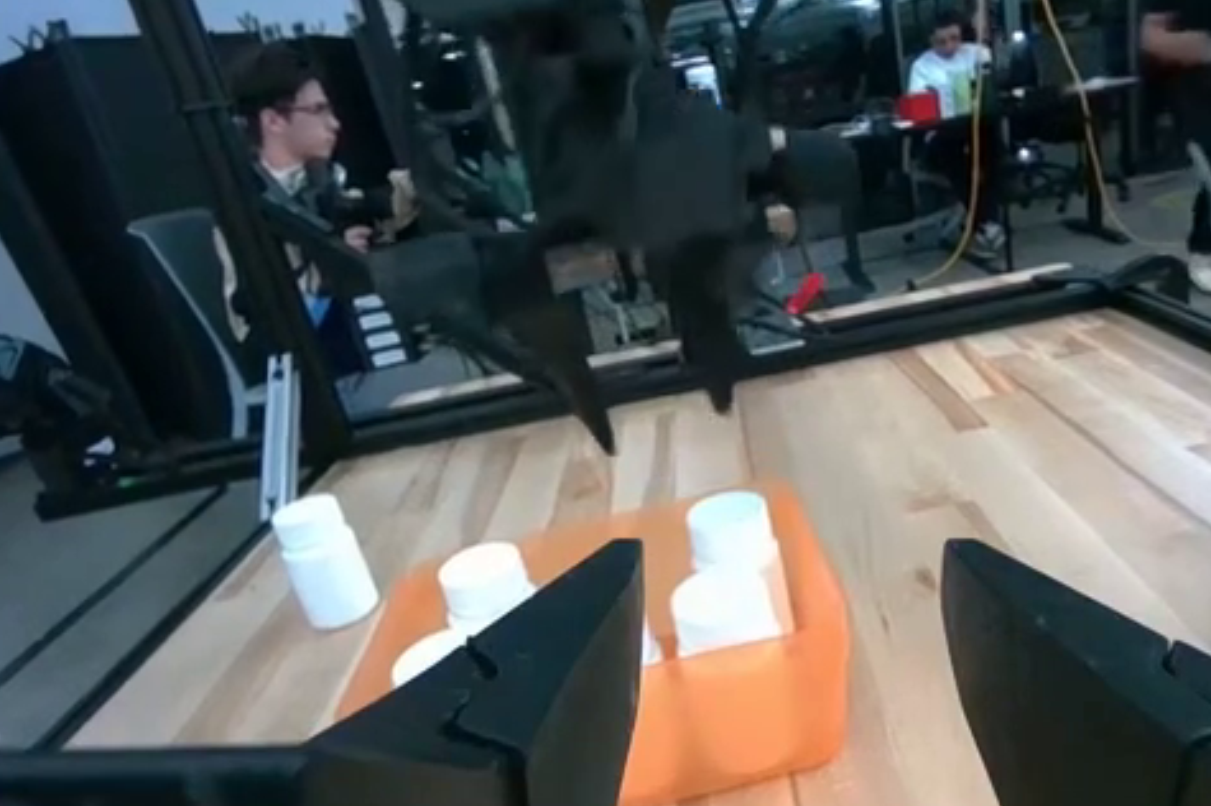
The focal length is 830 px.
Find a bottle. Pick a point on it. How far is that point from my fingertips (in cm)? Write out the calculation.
Where the fingertips would meet: at (812, 587), depth ~ 10.9 cm
Bottle: at (325, 562), depth ~ 46.6 cm
Forward = object depth - fingertip depth = 46.6 - 10.9 = 35.7 cm
Right of the fingertips ~ -24.0 cm
Down from the fingertips ~ 4.7 cm
Straight-line distance = sqrt(forward**2 + right**2 + down**2) = sqrt(35.7**2 + (-24.0)**2 + 4.7**2) = 43.3 cm
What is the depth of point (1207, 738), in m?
0.06
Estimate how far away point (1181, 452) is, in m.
0.48
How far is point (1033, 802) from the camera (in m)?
0.08
